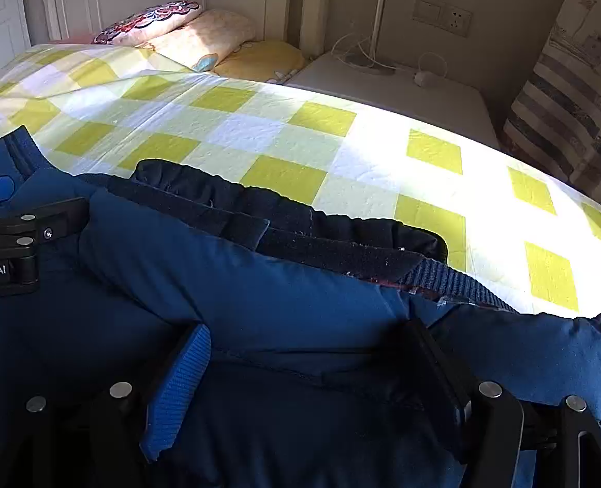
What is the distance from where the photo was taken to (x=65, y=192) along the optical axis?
146 mm

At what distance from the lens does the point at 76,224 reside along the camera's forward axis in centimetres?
13.5

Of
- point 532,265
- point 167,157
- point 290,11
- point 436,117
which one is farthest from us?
point 290,11

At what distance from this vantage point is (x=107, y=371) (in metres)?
0.105

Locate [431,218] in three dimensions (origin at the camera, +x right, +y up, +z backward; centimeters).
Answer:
(9.7, 1.9, -22.2)

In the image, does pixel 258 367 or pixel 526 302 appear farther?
pixel 526 302

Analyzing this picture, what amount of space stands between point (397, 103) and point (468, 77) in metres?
0.394

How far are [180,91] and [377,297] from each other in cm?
34.1

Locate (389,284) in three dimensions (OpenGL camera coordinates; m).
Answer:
(0.037, -0.017, -0.130)

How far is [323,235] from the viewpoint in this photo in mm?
180

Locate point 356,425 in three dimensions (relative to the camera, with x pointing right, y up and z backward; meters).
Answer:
(0.020, -0.065, -0.099)

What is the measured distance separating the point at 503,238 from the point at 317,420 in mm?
204

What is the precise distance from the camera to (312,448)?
0.095 meters

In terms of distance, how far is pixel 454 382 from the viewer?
7.3 centimetres

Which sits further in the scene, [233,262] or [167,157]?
[167,157]

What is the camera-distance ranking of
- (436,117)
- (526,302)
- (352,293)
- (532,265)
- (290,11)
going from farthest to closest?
(290,11) → (436,117) → (532,265) → (526,302) → (352,293)

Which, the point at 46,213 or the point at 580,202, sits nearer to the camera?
the point at 46,213

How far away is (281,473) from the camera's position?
0.296ft

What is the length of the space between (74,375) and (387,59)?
3.448 feet

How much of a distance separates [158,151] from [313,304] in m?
0.217

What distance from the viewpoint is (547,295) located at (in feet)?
0.603

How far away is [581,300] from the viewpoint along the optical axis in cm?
18.1
